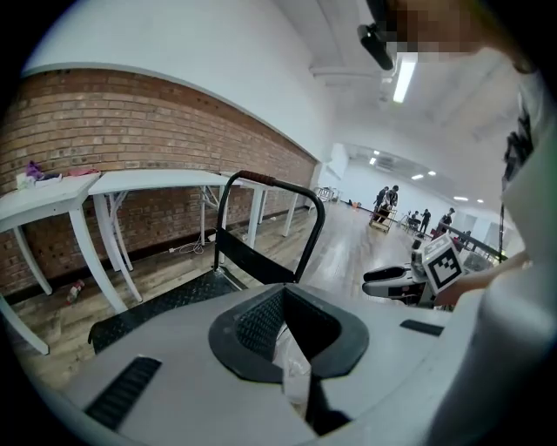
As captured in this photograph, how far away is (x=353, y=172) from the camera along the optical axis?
533.5 centimetres

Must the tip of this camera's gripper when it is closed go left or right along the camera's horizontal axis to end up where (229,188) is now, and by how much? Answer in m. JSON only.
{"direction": "left", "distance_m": 0.265}

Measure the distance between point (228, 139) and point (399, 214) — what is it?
6.544m

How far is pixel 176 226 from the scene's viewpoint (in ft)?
3.426

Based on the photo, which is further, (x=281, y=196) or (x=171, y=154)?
(x=281, y=196)

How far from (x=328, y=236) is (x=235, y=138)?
2056 millimetres

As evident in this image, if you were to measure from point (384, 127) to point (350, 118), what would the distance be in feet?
2.961

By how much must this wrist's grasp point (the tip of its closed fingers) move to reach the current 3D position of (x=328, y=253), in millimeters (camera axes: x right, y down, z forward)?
(634, 386, 1580)

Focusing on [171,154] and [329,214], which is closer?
[171,154]

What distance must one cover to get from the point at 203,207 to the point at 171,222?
332mm

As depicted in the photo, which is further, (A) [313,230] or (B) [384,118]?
(B) [384,118]

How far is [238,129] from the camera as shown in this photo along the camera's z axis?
1187 mm

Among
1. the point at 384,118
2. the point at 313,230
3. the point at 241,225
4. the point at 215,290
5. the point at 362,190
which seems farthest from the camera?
the point at 362,190

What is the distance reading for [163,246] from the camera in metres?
0.968

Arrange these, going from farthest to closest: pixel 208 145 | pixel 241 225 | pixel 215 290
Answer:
pixel 241 225 > pixel 208 145 > pixel 215 290

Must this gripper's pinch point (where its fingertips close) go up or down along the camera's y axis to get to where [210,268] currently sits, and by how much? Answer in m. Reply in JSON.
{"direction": "down", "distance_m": 0.350}

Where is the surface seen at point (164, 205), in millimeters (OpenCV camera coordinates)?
(-979, -138, 891)

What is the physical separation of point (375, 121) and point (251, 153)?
3311 mm

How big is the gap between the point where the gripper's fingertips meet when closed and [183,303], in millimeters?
752

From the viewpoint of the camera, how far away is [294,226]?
92.33 inches

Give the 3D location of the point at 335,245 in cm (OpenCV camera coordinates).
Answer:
(87.1, 38.1, 199.4)

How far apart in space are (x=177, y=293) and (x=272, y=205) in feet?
6.505

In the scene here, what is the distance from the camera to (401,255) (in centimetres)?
212.7

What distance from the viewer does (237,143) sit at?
4.136 feet

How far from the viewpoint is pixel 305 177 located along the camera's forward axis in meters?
3.166

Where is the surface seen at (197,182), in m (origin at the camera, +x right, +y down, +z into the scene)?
(-0.414, -0.193, 0.570)

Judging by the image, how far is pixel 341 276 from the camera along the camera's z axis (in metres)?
1.295
